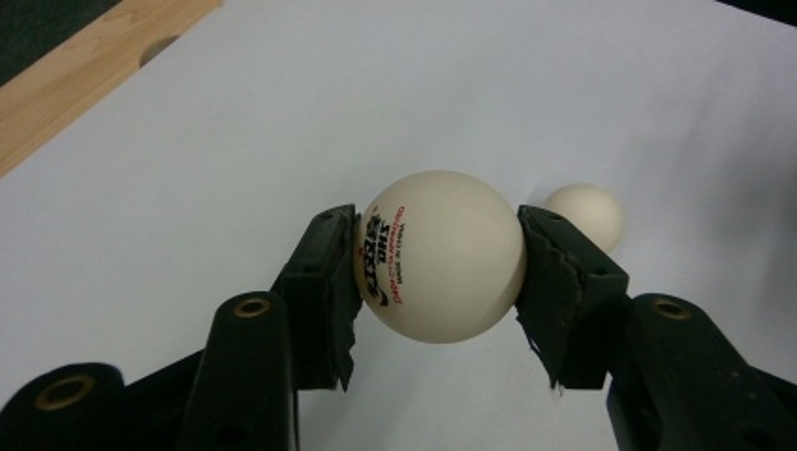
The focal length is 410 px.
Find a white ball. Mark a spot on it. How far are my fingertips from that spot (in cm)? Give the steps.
Where the fingertips would meet: pixel (433, 252), depth ~ 11.4 cm
White ball: pixel (581, 202), depth ~ 19.1 cm
Ahead = object depth - fingertip depth = 19.1 - 11.4 = 7.7 cm
Right of the fingertips ~ 7.6 cm
Down from the fingertips ~ -1.9 cm
Straight-line distance = sqrt(ahead**2 + right**2 + down**2) = sqrt(7.7**2 + 7.6**2 + (-1.9)**2) = 11.0 cm
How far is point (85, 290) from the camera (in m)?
0.211
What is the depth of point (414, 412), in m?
0.186
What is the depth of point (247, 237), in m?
0.224
